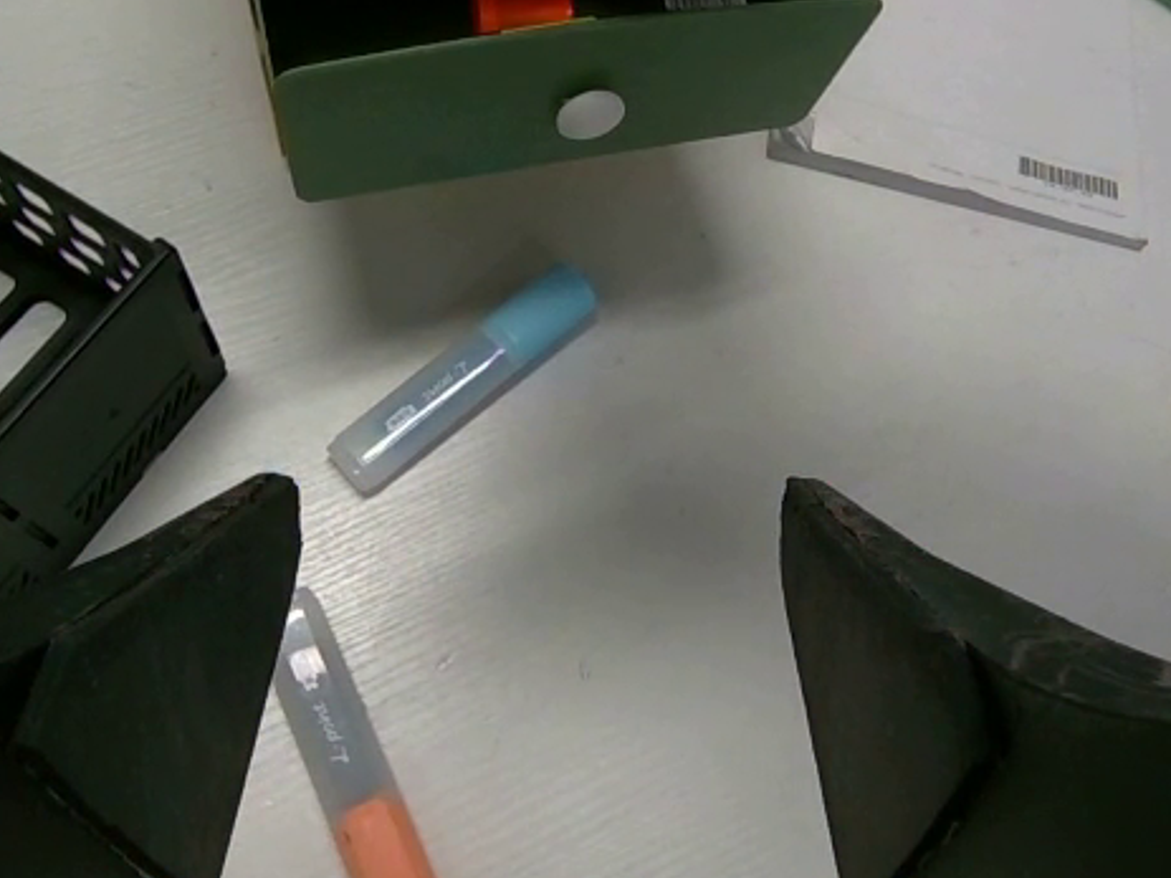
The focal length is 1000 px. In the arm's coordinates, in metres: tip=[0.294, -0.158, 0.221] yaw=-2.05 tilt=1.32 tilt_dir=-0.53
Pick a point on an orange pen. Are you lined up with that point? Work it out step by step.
Orange pen: pixel (390, 871)
Going straight down, the gripper lands at: (452, 692)
Gap right in the picture ≈ -0.017 m
Gap up in the picture ≈ -0.055 m
Picture right, in the arm's axes = (cos(yaw), sin(yaw)) = (cos(-2.05), sin(-2.05)) = (-0.461, -0.887)
Picture up, in the arm's axes = (-sin(yaw), cos(yaw)) = (0.887, -0.461)
Move = gap right · picture right + gap up · picture up = -0.017 · (-0.461, -0.887) + (-0.055) · (0.887, -0.461) = (-0.041, 0.040) m
Goal = tip + move = (0.294, -0.158) + (-0.041, 0.040) = (0.253, -0.118) m
Distance to move = √((-0.041)² + 0.040²) = 0.057 m
Lined up (within 0.02 m)? 0.057 ≥ 0.02, so no
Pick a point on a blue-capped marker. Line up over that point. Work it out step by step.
Blue-capped marker: pixel (524, 330)
Going straight down, the gripper lands at: (452, 692)
Gap right in the picture ≈ 0.019 m
Gap up in the picture ≈ 0.130 m
Picture right, in the arm's axes = (cos(yaw), sin(yaw)) = (cos(-2.05), sin(-2.05)) = (-0.461, -0.887)
Picture up, in the arm's axes = (-sin(yaw), cos(yaw)) = (0.887, -0.461)
Move = gap right · picture right + gap up · picture up = 0.019 · (-0.461, -0.887) + 0.130 · (0.887, -0.461) = (0.107, -0.077) m
Goal = tip + move = (0.294, -0.158) + (0.107, -0.077) = (0.401, -0.235) m
Distance to move = √(0.107² + (-0.077)²) = 0.132 m
Already lined up (within 0.02 m)? 0.132 ≥ 0.02, so no
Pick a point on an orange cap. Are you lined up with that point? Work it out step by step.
Orange cap: pixel (507, 1)
Going straight down, the gripper lands at: (452, 692)
Gap right in the picture ≈ 0.001 m
Gap up in the picture ≈ 0.211 m
Picture right, in the arm's axes = (cos(yaw), sin(yaw)) = (cos(-2.05), sin(-2.05)) = (-0.461, -0.887)
Picture up, in the arm's axes = (-sin(yaw), cos(yaw)) = (0.887, -0.461)
Move = gap right · picture right + gap up · picture up = 0.001 · (-0.461, -0.887) + 0.211 · (0.887, -0.461) = (0.187, -0.098) m
Goal = tip + move = (0.294, -0.158) + (0.187, -0.098) = (0.481, -0.256) m
Distance to move = √(0.187² + (-0.098)²) = 0.211 m
Lined up (within 0.02 m)? 0.211 ≥ 0.02, so no
